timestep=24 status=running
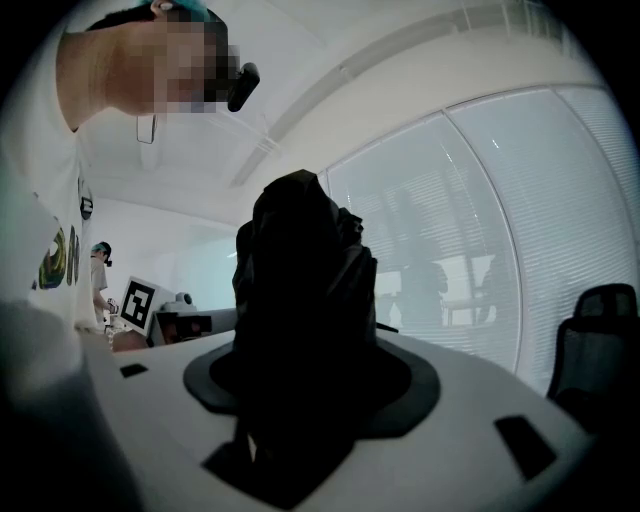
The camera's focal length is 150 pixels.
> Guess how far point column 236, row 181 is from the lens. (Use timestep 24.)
Approximately 264.3 cm.
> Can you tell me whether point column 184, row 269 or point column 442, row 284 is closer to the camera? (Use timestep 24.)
Going with point column 442, row 284.
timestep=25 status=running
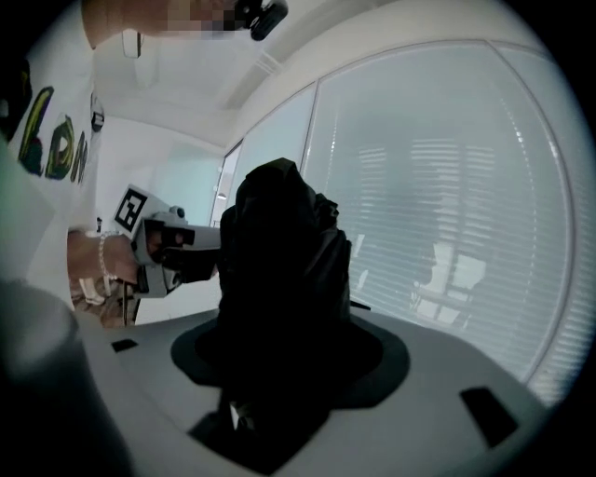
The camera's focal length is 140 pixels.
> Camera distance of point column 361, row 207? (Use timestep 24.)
108.8 cm from the camera.
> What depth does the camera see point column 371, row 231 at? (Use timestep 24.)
Maybe 101.7 cm.
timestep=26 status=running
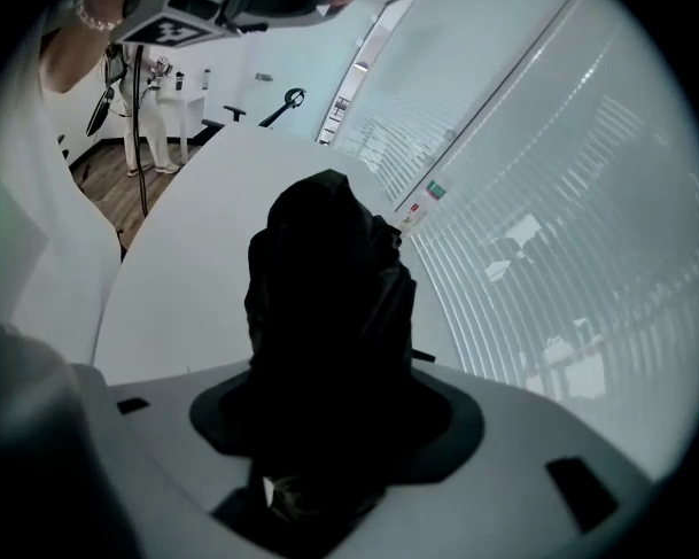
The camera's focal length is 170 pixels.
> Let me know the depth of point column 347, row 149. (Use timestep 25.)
Somewhere near 55.1 cm.
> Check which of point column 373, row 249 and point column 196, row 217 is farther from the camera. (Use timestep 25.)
Point column 196, row 217 is further away.
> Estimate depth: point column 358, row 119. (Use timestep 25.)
Its depth is about 51.5 cm.
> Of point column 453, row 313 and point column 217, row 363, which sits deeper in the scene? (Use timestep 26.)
Point column 453, row 313, it's more distant.
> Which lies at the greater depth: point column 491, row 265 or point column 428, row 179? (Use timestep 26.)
Point column 428, row 179, it's more distant.
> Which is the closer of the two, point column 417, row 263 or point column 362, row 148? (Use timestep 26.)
Point column 417, row 263 is closer to the camera.
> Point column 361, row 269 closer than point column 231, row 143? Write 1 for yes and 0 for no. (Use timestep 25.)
1
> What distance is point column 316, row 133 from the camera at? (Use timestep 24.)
Somewhere near 152.1 cm.
